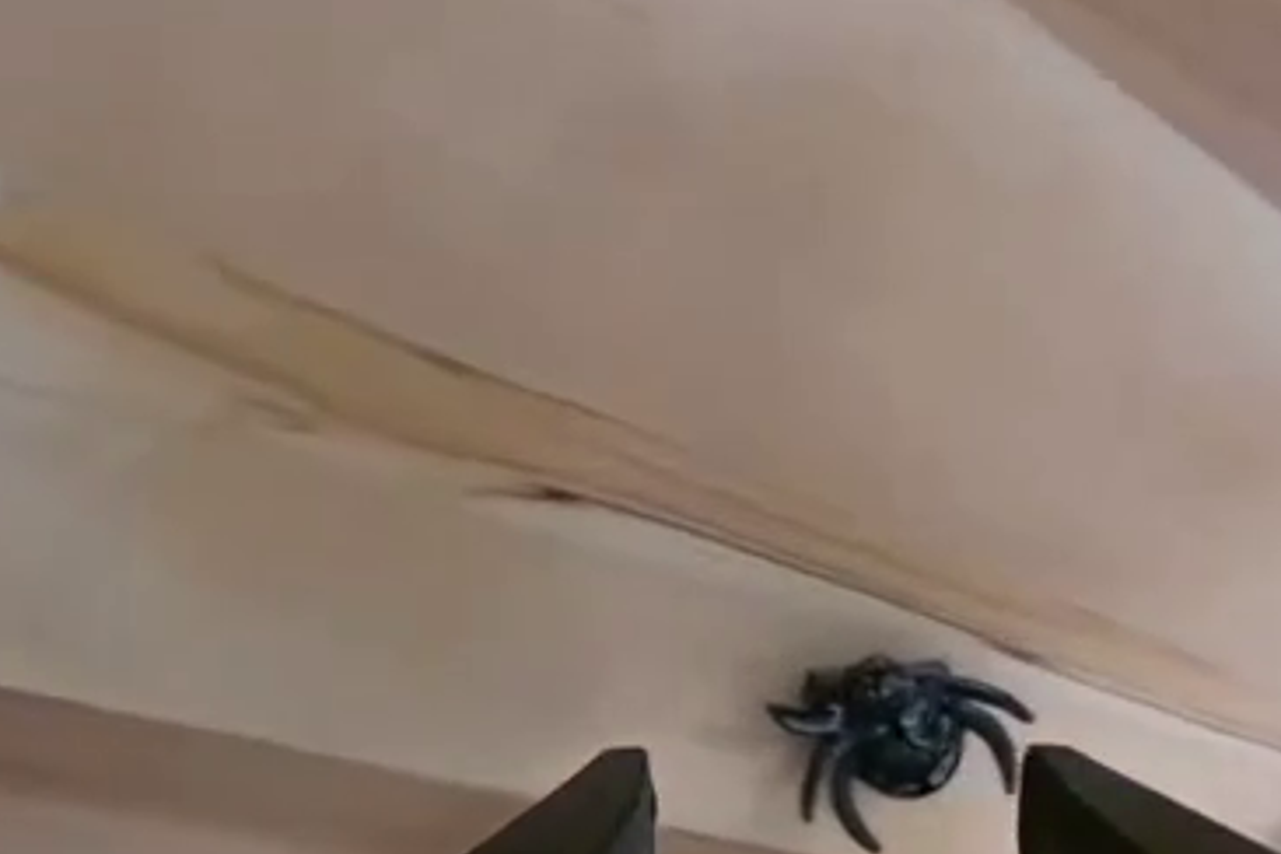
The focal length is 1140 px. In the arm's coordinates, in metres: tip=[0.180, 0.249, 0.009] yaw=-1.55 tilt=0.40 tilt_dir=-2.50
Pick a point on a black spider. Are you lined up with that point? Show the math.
Black spider: at (883, 708)
Where the gripper would land: (809, 679)
Gap right in the image ≈ 0.008 m
Gap up in the image ≈ -0.005 m
Image right, in the arm's axes = (cos(yaw), sin(yaw)) = (cos(-1.55), sin(-1.55)) = (0.021, -1.000)
Image up, in the arm's axes = (-sin(yaw), cos(yaw)) = (1.000, 0.021)
Move = gap right · image right + gap up · image up = 0.008 · (0.021, -1.000) + (-0.005) · (1.000, 0.021) = (-0.005, -0.008) m
Goal = tip + move = (0.180, 0.249) + (-0.005, -0.008) = (0.175, 0.241) m
Length of the move = √((-0.005)² + (-0.008)²) = 0.009 m
Lined up (within 0.02 m)? 0.009 < 0.02, so yes
